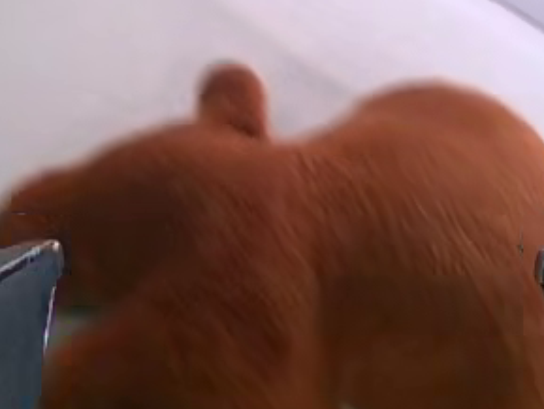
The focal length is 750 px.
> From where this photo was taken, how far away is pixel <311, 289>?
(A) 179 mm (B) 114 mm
(B) 114 mm
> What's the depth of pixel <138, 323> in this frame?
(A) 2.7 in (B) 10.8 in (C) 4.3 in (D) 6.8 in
(C) 4.3 in
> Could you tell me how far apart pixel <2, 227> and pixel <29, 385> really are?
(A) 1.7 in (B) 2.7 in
(A) 1.7 in
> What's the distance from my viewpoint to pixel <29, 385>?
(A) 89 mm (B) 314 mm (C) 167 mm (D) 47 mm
(A) 89 mm
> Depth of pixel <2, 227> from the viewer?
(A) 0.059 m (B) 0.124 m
(B) 0.124 m
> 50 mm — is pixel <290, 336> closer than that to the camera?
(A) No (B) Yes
(A) No
